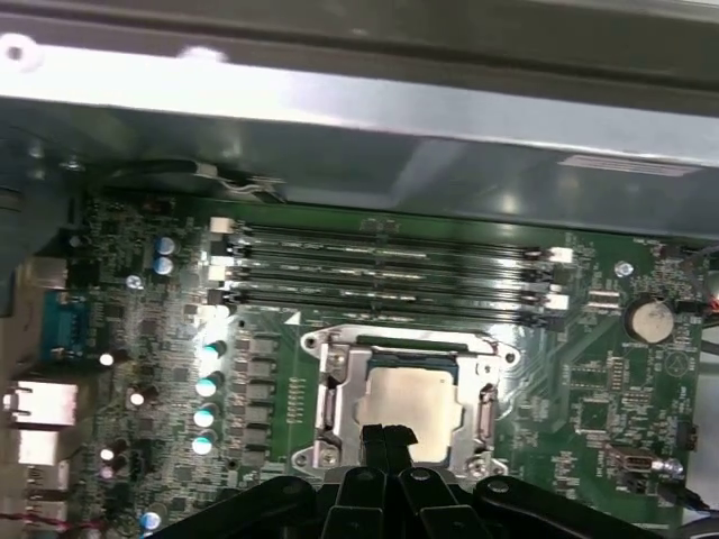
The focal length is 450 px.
What distance separates point (438,354) from the camera? Tell me briefly.
The z-distance from the camera to point (438,354) is 20.5cm.
Tell me the distance from the camera to point (287,353). Answer in a sentence.
From where the picture was taken, point (287,353) is about 20.6cm away.
distance point (127,221) and point (287,353)
Tell me briefly.
The distance of point (127,221) from point (287,353) is about 9.4cm.
